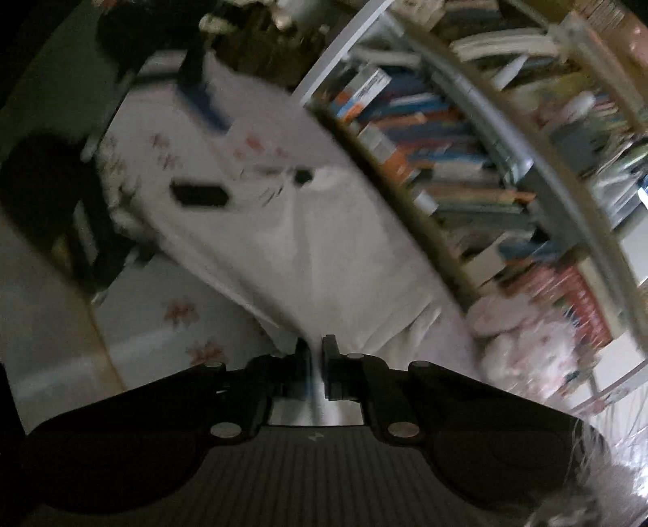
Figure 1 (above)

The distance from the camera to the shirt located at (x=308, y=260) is 27.5 cm.
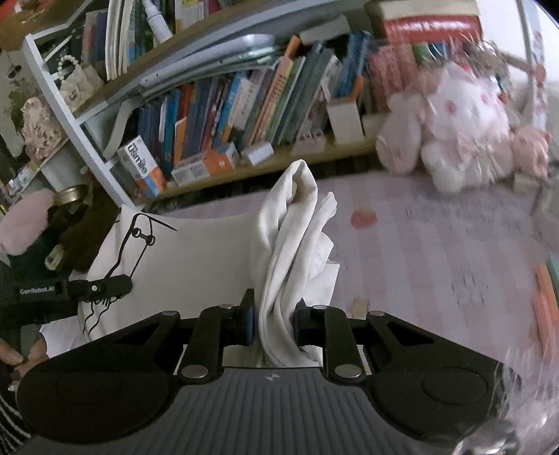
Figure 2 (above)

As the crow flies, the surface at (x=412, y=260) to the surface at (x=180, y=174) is 47.5 cm.
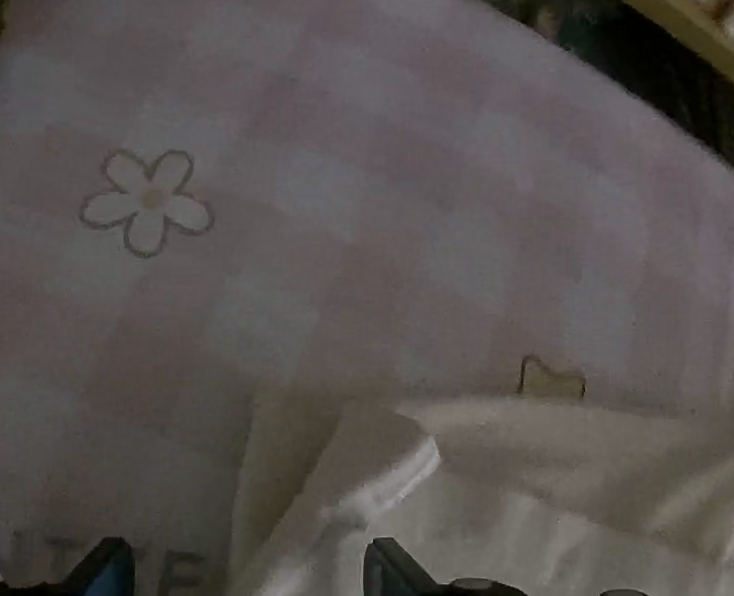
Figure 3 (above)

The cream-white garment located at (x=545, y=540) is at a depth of 20.1 cm.
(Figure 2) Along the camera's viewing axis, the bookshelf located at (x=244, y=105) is 46.9 cm out.
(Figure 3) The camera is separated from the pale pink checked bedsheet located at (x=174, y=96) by 21.7 cm.
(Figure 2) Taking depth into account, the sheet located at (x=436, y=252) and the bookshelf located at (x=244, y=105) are 42.2 cm apart.
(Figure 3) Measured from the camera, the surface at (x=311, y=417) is 19.2 cm away.
